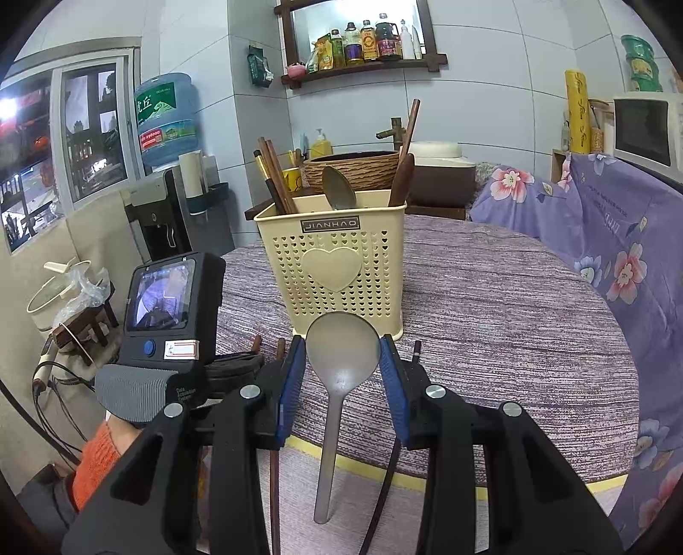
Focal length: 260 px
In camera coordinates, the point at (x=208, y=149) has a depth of 93 centimeters.
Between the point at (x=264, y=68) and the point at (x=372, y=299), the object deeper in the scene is the point at (x=264, y=68).
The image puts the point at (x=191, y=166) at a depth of 75 centimeters.
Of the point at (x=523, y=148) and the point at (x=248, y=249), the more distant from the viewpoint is the point at (x=523, y=148).
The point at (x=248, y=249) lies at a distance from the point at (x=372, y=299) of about 42 centimeters.
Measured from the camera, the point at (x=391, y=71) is 89 centimeters away.
